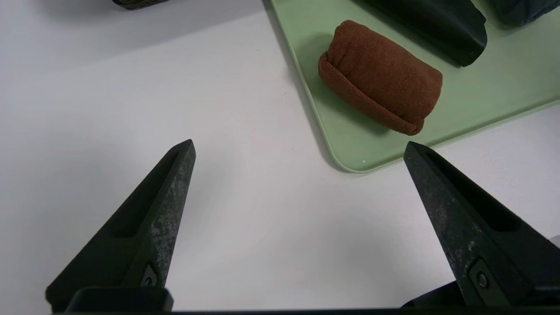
Prompt: Looking at this photo, what's the depth of the brown cloth at (383, 81)?
Response: about 0.265 m

Prompt: Looking at this photo, what's the depth of the light green tray?
Response: about 0.334 m

Prompt: How long is it, the brown cloth at (383, 81)?
Response: about 0.114 m

Prompt: how wide the brown cloth at (383, 81) is?
Response: about 0.071 m

